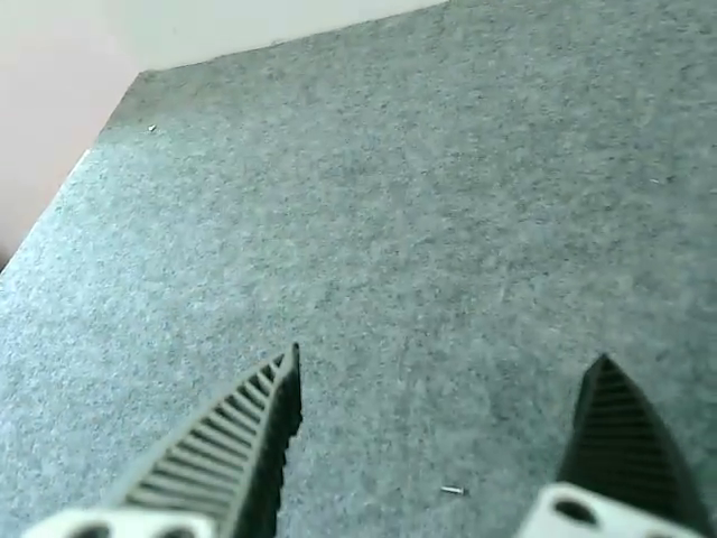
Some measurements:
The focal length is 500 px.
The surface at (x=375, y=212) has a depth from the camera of 12.0 inches.
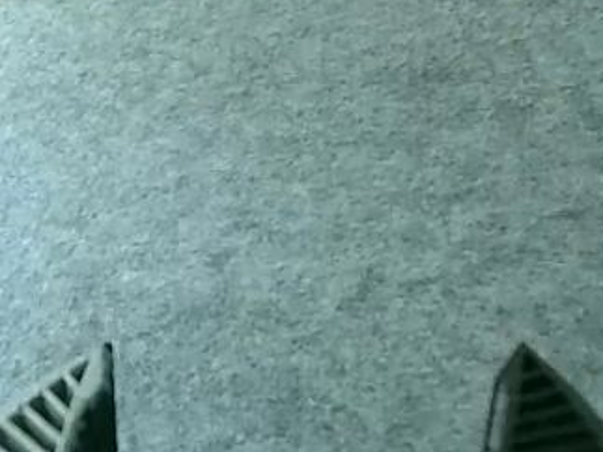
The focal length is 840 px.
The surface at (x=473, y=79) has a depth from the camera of 12.5 inches.
